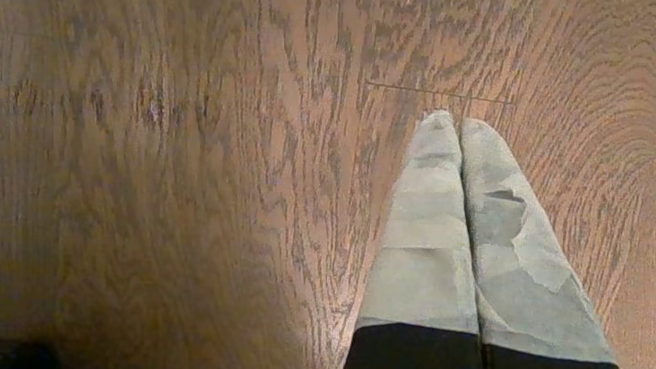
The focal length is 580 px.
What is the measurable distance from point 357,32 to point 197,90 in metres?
0.15

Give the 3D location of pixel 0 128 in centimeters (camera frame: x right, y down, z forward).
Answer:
(-28.6, -5.0, 54.4)

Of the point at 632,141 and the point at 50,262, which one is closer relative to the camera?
the point at 632,141

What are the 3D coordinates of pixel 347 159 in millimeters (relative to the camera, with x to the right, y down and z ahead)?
(19, -23, 519)

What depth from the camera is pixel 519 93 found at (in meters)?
0.48

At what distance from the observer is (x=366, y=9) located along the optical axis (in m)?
0.48

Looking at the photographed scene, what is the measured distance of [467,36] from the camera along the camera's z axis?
1.554 feet

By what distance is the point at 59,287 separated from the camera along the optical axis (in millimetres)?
590

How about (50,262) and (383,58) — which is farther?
(50,262)

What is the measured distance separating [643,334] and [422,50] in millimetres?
360

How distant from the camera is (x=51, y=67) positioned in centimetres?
52.2

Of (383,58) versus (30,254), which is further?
(30,254)

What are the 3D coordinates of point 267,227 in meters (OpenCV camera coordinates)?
(-0.054, 0.039, 0.547)

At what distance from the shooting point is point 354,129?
0.51 metres

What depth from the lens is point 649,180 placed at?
0.49 meters

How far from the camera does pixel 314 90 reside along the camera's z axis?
1.652 ft

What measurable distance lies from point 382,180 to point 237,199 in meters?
0.13

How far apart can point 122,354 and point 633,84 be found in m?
0.55

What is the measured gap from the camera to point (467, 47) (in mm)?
477

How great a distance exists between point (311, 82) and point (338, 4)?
0.229 ft

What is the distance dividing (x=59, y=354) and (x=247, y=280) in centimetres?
21.1
